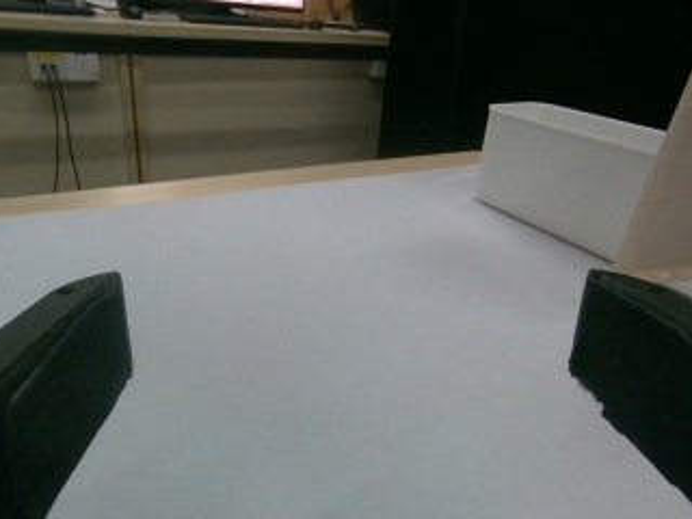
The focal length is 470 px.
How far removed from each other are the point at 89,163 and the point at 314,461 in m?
1.415

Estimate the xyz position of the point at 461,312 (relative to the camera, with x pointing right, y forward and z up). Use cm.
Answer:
(7.6, 32.2, -3.5)

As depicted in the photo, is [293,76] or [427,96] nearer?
[427,96]

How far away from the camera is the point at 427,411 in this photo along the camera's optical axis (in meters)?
0.240

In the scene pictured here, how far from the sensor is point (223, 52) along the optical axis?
3.596ft

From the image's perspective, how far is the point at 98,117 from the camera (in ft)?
4.265

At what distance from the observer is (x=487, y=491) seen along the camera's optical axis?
0.674ft

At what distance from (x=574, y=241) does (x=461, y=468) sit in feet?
0.933

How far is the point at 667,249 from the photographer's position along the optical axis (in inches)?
11.84

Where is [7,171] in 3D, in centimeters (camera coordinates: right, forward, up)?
(-93.9, 121.5, 24.3)

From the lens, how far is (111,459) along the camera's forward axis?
0.619 ft

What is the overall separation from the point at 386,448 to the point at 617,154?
304mm

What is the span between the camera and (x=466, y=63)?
1.441m

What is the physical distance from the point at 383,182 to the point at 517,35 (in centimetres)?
99.2

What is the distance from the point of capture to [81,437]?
0.227 ft

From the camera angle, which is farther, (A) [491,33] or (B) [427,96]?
(B) [427,96]

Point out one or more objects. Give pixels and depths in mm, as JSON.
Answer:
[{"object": "bin", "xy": [563, 163], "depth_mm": 419}]

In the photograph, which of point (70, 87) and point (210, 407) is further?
point (70, 87)
